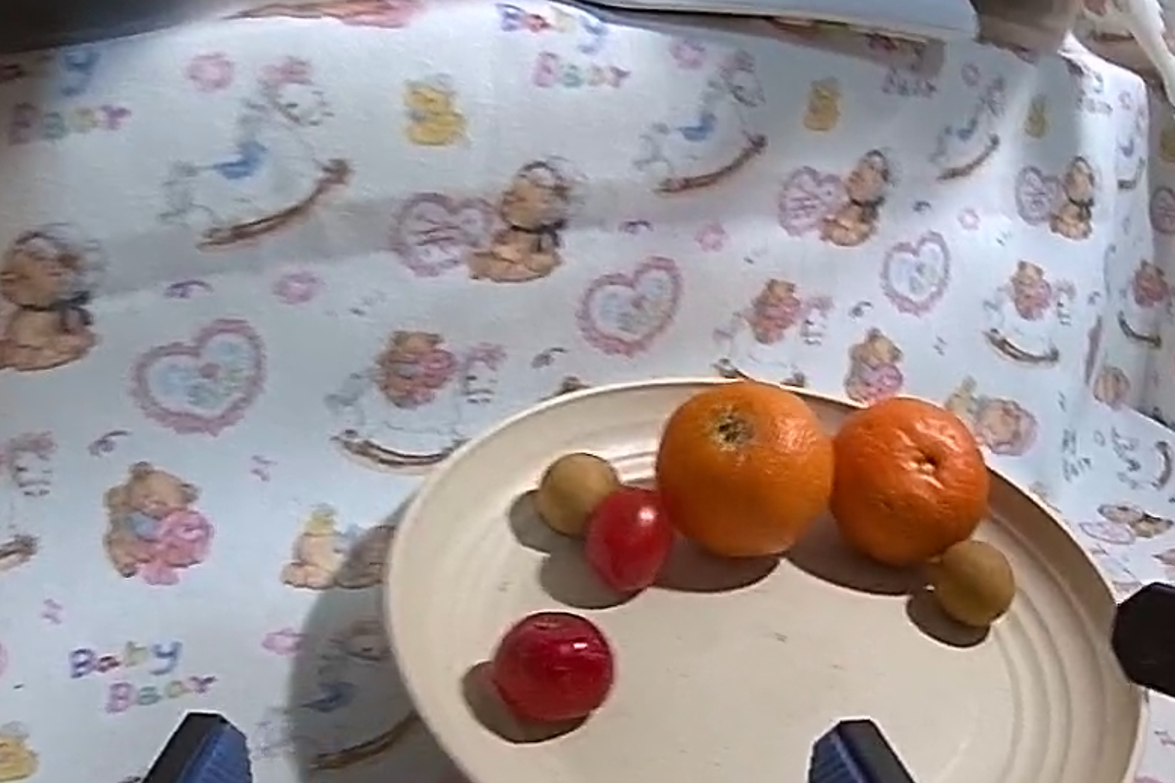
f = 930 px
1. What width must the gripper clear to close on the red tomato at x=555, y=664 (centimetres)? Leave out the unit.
2.6
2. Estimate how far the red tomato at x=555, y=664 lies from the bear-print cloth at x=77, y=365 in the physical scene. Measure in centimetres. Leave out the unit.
13.9
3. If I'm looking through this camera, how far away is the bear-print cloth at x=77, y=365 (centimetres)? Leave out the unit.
21.4
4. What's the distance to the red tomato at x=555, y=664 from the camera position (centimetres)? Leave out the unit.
20.1
